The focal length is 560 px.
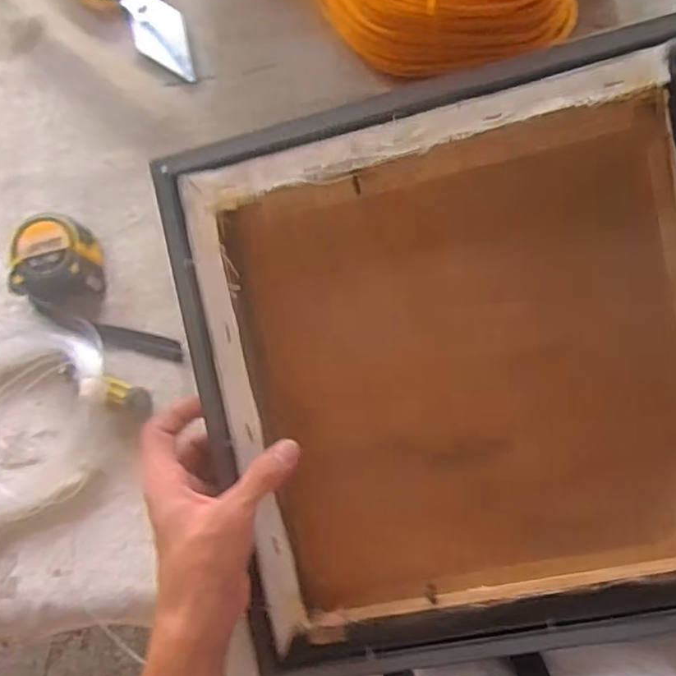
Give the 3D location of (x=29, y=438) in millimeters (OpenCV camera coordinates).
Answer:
(-256, 92, 522)

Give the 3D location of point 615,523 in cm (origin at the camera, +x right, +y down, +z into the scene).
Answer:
(16.9, 11.2, 30.2)

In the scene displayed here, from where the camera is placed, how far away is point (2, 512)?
1.616 ft

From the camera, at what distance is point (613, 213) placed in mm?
320

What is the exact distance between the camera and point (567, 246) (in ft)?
1.08

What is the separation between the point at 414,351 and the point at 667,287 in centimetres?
15.5

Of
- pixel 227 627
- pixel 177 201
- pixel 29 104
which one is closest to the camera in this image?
pixel 227 627

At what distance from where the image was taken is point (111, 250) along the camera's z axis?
560 mm

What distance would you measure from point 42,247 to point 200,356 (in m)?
0.25

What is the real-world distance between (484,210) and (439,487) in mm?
171

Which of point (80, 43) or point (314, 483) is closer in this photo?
point (314, 483)

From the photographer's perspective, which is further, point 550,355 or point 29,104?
point 29,104

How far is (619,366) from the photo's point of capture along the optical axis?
315 mm

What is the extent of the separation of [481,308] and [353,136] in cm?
12.4

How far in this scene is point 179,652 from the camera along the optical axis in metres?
0.29

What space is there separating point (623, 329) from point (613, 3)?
34.4 centimetres

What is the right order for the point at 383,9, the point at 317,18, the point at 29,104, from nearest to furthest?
the point at 383,9
the point at 317,18
the point at 29,104

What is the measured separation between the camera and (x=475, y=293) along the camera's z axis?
339 millimetres

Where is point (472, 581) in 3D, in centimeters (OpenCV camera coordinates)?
(8.5, 15.4, 32.3)

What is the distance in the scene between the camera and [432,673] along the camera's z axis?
0.39 m

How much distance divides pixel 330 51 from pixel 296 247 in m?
0.29

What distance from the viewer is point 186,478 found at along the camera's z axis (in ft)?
1.12

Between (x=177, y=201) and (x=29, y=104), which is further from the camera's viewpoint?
(x=29, y=104)
